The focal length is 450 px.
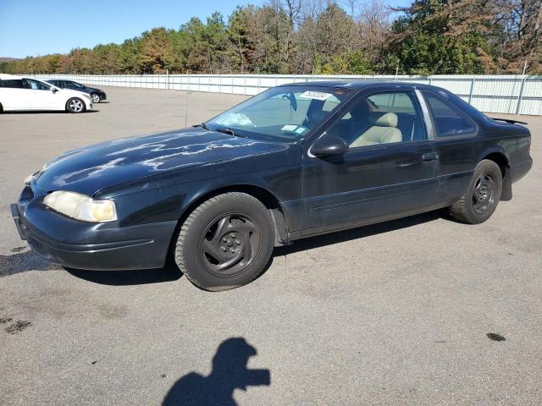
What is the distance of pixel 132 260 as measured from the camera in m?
3.01

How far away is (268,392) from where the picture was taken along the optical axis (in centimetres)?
231

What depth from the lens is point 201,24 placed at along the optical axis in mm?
72375

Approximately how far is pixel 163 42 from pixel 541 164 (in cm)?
7461

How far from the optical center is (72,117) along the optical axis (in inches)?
666

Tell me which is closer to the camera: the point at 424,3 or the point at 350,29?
the point at 424,3

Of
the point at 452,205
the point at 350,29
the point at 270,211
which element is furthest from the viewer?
the point at 350,29

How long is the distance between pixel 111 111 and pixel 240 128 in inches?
722

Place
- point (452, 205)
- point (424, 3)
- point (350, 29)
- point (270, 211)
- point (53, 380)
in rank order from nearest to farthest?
point (53, 380) → point (270, 211) → point (452, 205) → point (424, 3) → point (350, 29)

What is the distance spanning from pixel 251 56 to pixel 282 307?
2342 inches

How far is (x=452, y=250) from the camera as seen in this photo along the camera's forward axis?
4.27 meters

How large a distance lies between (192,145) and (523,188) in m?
5.61

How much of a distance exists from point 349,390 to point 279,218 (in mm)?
1544

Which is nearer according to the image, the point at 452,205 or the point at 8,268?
the point at 8,268

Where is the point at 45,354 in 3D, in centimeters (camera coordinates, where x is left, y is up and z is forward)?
(128, -86, 256)

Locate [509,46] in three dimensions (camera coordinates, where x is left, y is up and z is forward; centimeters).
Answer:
(-1720, 1133, 3253)

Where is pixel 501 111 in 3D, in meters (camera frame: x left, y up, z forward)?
(-11.26, 4.48, 22.00)

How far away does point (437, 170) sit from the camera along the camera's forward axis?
4.39 meters

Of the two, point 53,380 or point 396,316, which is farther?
point 396,316

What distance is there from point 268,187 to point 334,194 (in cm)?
63

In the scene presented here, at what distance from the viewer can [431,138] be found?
14.3ft

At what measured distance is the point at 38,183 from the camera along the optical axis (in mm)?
3443

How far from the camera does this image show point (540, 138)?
1294 cm
